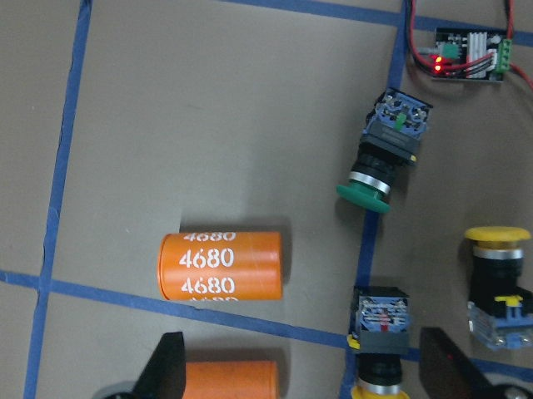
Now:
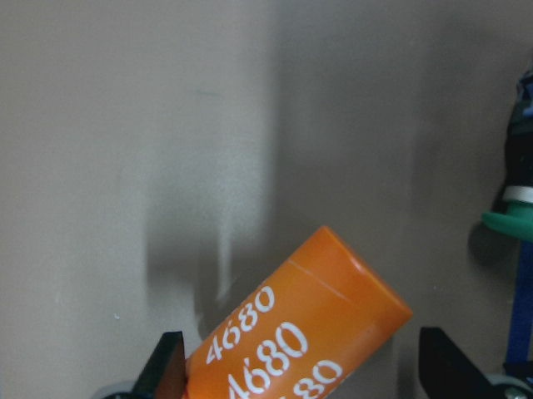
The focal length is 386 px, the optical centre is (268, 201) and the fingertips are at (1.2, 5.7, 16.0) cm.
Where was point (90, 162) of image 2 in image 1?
[125, 137]
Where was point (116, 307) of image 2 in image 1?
[128, 225]
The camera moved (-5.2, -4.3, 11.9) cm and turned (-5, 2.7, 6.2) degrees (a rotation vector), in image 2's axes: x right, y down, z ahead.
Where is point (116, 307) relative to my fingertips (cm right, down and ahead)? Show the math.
In image 1: (128, 225)
Lens distortion: small
Without the rotation = (128, 225) rotated by (5, -2.7, -6.2) degrees = (109, 208)
Parallax in y = 208 - 307 = -99 px
Pixels from centre = 208 - 201 = 7 px
Depth = (focal length * move down - pixels from centre * move ahead) / parallax = (386 * (-4.3) - 7 * 11.9) / (-99) = (-1659.8 - 83.3) / (-99) = -1743.1 / (-99) = 17.6 cm
Right of the camera = (x - centre x) * depth / focal length = (116 - 268) * 17.6 / 386 = -6.9 cm
Down from the camera = (y - centre y) * depth / focal length = (307 - 201) * 17.6 / 386 = 4.8 cm
Offset = (right, down, depth) - fingertips = (-6.9, 4.8, 17.6) - (1.2, 5.7, 16.0) = (-8.1, -0.9, 1.6) cm
Would closing now pinch that exact spot? no
